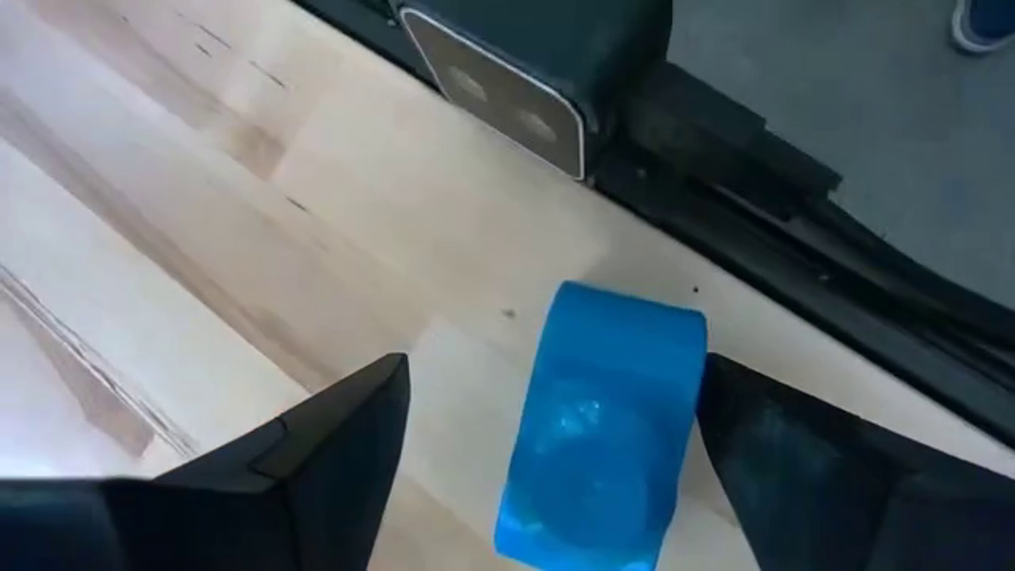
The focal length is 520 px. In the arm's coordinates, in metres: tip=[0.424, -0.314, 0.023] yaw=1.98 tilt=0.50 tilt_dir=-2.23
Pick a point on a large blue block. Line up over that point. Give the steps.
Large blue block: at (603, 427)
Going straight down, the gripper lands at: (558, 379)
Gap right in the picture ~ 0.011 m
Gap up in the picture ~ -0.006 m
Picture right, in the arm's axes = (cos(yaw), sin(yaw)) = (cos(1.98), sin(1.98)) = (-0.398, 0.917)
Picture up, in the arm's axes = (-sin(yaw), cos(yaw)) = (-0.917, -0.398)
Move = gap right * picture right + gap up * picture up = 0.011 * (-0.398, 0.917) + (-0.006) * (-0.917, -0.398) = (0.001, 0.012) m
Target = tip + move = (0.424, -0.314) + (0.001, 0.012) = (0.425, -0.302) m
Distance to move = sqrt(0.001**2 + 0.012**2) = 0.012 m
Lined up before the move (within 0.02 m)? 0.012 < 0.02, so yes
